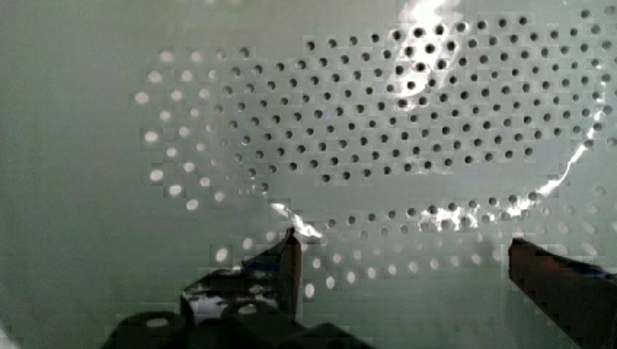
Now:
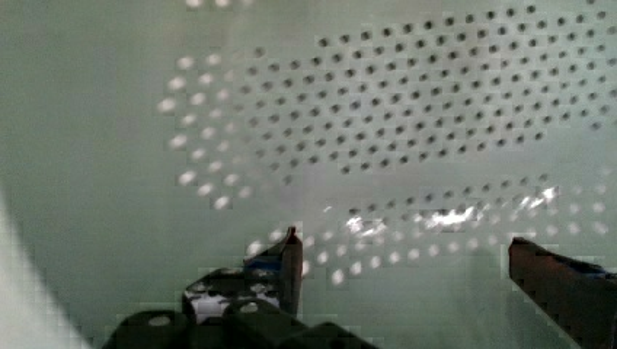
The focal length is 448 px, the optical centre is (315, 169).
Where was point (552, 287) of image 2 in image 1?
on the gripper
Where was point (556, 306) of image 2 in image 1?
on the gripper
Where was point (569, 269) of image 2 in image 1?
on the gripper
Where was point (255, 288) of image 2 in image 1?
on the gripper
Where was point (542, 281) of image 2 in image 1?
on the gripper
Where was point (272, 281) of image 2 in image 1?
on the gripper
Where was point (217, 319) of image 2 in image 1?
on the gripper
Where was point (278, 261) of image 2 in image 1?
on the gripper
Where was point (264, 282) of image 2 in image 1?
on the gripper
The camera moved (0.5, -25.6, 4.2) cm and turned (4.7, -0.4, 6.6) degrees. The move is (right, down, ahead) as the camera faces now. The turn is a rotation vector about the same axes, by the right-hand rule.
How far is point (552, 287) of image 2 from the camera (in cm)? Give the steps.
In image 1: it moves with the camera, so can't triangulate
Depth by eye ≈ 14.2 cm
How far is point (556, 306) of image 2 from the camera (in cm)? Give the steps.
In image 1: it moves with the camera, so can't triangulate
Depth by eye ≈ 14.0 cm
